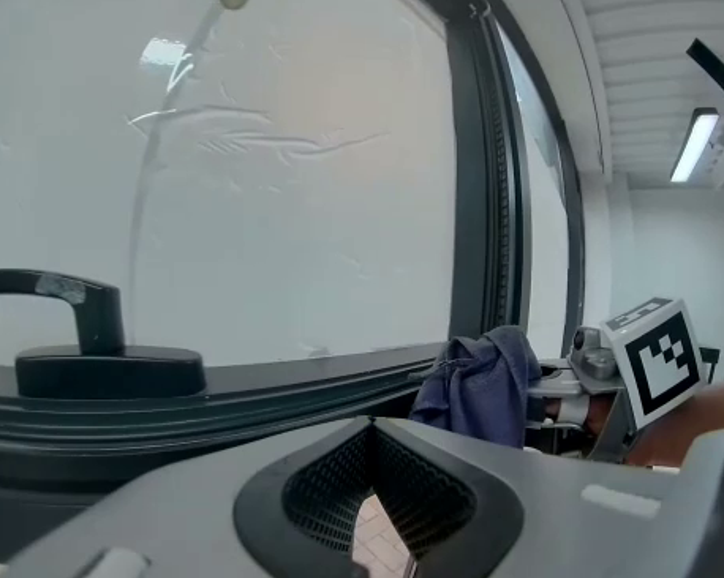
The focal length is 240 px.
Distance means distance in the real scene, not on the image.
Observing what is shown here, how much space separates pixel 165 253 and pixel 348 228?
16.4 centimetres

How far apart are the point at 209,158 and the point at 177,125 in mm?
39

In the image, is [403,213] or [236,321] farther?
[403,213]

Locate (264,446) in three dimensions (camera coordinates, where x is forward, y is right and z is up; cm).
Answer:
(7.4, -3.6, -5.8)

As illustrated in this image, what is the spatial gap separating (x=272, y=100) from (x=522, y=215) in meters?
0.364

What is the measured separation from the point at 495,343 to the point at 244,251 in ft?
0.683

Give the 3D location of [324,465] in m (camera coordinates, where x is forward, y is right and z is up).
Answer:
(0.069, -0.013, -0.060)

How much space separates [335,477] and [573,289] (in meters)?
2.432

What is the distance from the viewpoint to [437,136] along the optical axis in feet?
1.124

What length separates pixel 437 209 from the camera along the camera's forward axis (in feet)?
1.110

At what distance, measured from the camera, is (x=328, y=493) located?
0.068 metres

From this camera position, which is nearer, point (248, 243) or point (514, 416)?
point (514, 416)

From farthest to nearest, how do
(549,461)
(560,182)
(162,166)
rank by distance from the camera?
(560,182)
(162,166)
(549,461)

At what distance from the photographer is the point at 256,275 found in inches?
7.34

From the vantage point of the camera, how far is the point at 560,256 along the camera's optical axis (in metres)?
1.261

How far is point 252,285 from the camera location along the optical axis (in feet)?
0.604

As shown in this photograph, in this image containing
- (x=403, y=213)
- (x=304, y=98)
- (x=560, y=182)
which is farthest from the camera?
(x=560, y=182)

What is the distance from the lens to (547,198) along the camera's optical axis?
993 millimetres

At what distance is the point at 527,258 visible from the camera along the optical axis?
0.332 meters

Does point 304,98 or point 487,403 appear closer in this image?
point 487,403

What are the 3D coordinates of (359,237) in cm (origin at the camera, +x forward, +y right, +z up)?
(25.0, -0.3, 5.4)

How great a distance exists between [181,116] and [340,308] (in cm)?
22.0

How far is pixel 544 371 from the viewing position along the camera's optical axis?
17.1 centimetres
